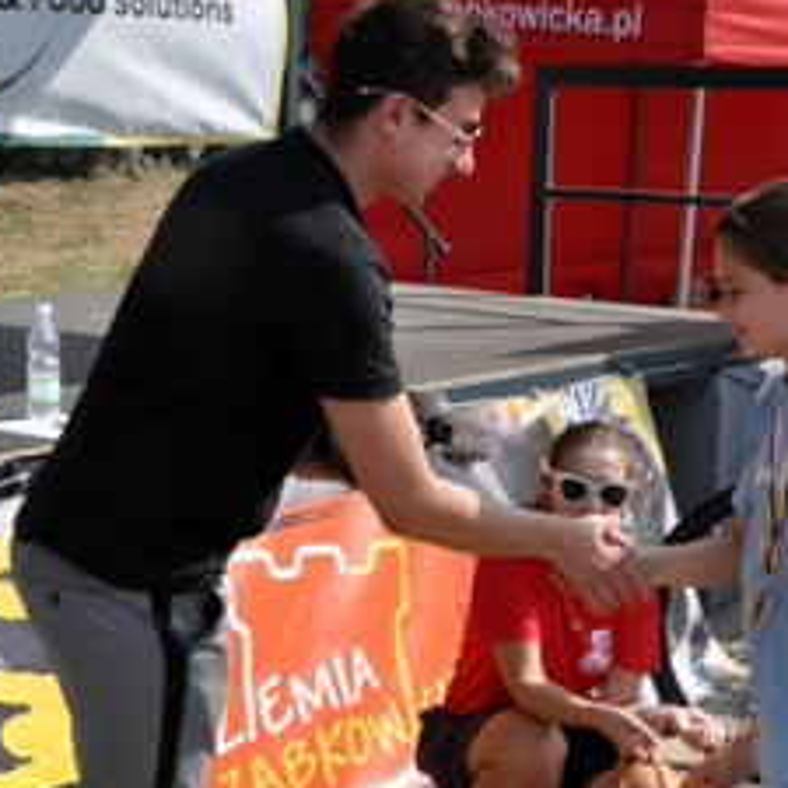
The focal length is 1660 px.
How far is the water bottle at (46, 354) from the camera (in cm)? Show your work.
Edge pixels: (42, 302), (46, 418)
Physical size: about 27.2 cm
Size in pixels = sqrt((46 - 42)^2 + (418 - 302)^2) = 116 px
Depth = focal length * physical size / size in pixels = 1660 * 27.2 / 116 = 389.2 cm
